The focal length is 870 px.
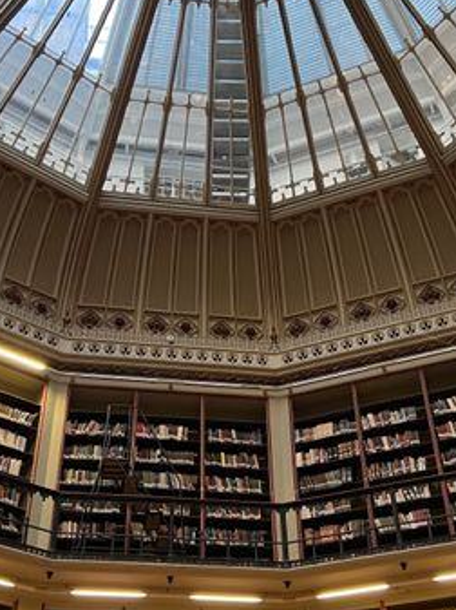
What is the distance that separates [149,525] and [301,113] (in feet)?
15.9

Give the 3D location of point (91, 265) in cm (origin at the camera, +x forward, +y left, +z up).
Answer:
(1006, 158, 46)

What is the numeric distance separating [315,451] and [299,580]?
5.54ft

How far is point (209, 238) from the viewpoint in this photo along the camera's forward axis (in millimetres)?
10273

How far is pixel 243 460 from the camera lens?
9355 mm

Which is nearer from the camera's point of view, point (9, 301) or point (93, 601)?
point (93, 601)

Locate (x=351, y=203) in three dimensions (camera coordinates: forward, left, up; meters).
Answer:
(10.03, -1.42, 1.15)

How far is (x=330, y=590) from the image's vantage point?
7956 millimetres

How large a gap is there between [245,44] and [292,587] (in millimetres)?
5685

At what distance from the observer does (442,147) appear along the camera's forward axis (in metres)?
9.47

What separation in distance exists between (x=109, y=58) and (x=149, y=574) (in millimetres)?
5386

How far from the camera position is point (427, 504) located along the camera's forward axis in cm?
834

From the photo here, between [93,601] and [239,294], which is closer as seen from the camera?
[93,601]

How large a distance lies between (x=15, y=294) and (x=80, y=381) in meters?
1.21

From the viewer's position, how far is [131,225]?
33.2 feet

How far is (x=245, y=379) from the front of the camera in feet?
32.1

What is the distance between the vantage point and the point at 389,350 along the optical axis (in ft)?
31.1

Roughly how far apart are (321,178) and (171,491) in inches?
154

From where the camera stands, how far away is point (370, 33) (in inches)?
361

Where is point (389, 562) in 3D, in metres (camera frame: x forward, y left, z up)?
(7.62, -1.44, -2.28)

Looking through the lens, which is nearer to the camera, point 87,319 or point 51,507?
point 51,507
